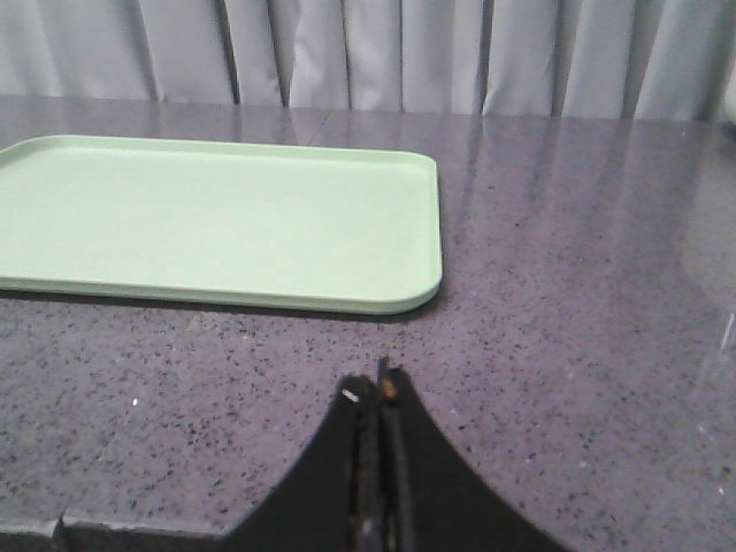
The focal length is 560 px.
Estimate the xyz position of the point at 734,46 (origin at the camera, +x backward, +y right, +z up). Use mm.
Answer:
(-668, 434, 254)

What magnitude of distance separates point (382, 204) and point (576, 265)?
5.95 inches

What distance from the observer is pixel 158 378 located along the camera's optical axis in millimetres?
250

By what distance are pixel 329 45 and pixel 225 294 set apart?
1.691ft

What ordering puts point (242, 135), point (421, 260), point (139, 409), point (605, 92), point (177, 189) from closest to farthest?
point (139, 409) < point (421, 260) < point (177, 189) < point (242, 135) < point (605, 92)

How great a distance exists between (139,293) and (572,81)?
23.77 inches

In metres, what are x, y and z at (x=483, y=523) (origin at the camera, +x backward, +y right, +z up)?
(-0.065, 0.014, -0.030)

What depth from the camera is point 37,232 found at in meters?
0.375

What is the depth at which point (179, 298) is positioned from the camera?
29.8cm

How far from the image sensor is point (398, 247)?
36.8 cm

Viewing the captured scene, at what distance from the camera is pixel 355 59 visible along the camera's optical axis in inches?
28.65

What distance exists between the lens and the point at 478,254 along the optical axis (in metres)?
0.366

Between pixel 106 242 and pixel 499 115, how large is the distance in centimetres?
53.0

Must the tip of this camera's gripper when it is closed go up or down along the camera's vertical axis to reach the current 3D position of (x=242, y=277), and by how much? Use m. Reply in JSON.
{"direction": "up", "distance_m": 0.023}

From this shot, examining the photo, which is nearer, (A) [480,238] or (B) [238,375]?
(B) [238,375]

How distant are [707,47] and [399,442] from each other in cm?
76.0

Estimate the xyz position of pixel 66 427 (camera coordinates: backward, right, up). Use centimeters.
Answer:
(-22.3, -11.6, -6.4)

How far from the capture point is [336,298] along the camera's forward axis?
0.287m

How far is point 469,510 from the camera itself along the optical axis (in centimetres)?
6.8

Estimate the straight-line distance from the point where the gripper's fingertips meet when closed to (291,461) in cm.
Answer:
10.5

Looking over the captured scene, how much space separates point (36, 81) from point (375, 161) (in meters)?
0.544

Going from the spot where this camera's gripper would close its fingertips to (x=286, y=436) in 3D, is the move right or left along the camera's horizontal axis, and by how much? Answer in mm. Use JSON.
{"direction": "left", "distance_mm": 33}

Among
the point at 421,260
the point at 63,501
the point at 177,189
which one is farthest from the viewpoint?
the point at 177,189

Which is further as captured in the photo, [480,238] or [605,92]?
[605,92]

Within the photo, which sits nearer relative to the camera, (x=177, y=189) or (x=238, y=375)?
(x=238, y=375)

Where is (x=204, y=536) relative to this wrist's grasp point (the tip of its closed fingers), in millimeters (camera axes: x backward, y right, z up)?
(-66, -54, -55)

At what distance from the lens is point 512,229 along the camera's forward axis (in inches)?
15.88
